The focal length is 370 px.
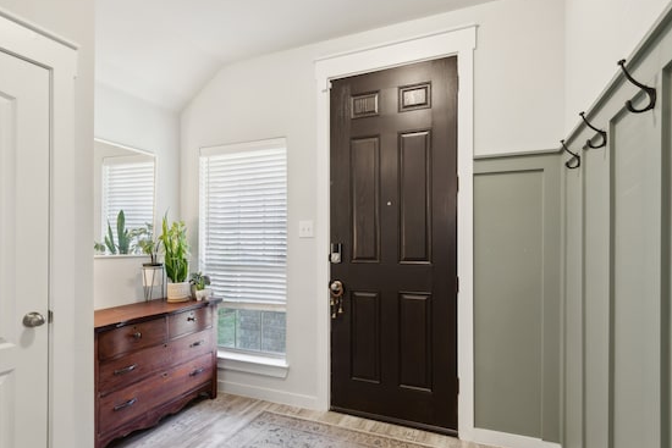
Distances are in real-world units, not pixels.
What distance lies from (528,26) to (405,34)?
0.77 m

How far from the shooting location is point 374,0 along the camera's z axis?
7.80 feet

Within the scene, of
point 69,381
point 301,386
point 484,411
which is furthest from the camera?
point 301,386

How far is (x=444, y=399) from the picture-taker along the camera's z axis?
93.0 inches

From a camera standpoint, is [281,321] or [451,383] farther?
[281,321]

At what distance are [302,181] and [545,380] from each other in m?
2.07

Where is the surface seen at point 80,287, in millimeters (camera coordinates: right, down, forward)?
(-1240, 310, 1851)

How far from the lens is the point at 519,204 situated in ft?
7.28

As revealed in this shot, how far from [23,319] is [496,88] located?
2.73 metres

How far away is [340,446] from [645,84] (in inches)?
90.8

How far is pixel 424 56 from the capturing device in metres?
2.48

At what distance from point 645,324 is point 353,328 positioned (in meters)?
1.90

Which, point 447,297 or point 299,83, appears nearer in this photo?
point 447,297

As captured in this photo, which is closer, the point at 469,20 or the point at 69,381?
the point at 69,381

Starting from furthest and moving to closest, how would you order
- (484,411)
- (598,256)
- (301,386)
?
(301,386), (484,411), (598,256)

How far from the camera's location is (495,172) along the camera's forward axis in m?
2.28

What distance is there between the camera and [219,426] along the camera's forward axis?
2.54m

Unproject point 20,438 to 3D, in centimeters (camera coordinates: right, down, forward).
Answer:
(-133, 91, 160)

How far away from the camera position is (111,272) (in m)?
2.77

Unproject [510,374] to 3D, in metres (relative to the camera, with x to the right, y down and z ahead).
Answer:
(1.06, 0.91, 2.21)

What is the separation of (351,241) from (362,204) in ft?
0.90

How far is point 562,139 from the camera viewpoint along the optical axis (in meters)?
2.13

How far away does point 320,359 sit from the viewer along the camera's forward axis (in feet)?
9.00
